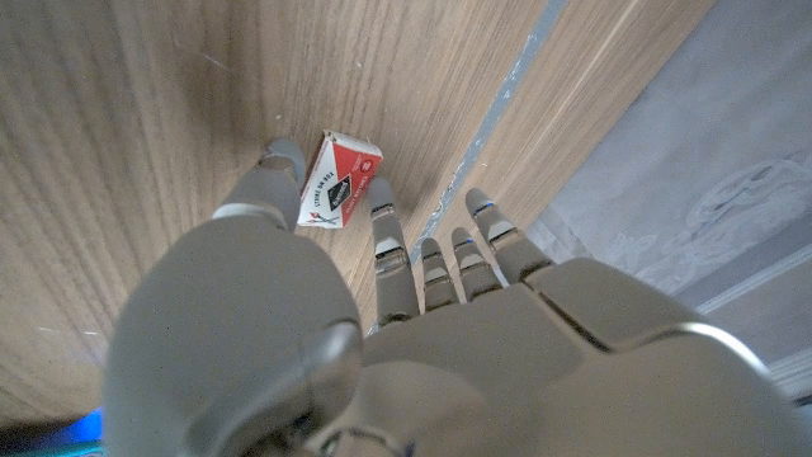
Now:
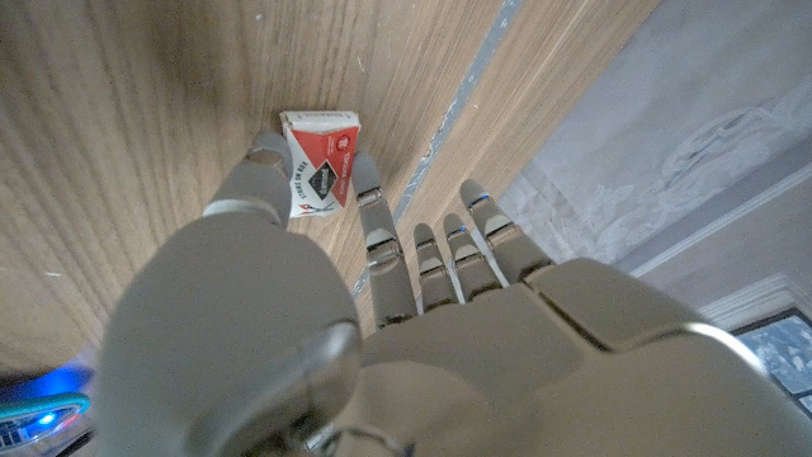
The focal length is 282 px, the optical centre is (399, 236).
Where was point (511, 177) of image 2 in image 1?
[528, 222]
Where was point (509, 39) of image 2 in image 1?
[514, 106]
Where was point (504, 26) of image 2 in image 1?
[507, 95]
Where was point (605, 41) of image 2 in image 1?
[616, 96]
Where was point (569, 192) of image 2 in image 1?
[588, 239]
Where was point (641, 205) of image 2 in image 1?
[667, 255]
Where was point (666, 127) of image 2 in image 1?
[688, 177]
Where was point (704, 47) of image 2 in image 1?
[721, 100]
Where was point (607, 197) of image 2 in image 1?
[629, 246]
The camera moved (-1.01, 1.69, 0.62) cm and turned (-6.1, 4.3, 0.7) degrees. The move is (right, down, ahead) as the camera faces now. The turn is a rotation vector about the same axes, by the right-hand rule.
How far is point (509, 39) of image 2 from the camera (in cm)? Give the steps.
Same point in image 1: (514, 106)
Lens distortion: small, but non-square pixels can throw off triangulation
Estimated depth ~ 21.6 cm
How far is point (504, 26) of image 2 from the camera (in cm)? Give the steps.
Same point in image 1: (507, 95)
Lens distortion: small, but non-square pixels can throw off triangulation
Estimated depth ~ 20.1 cm
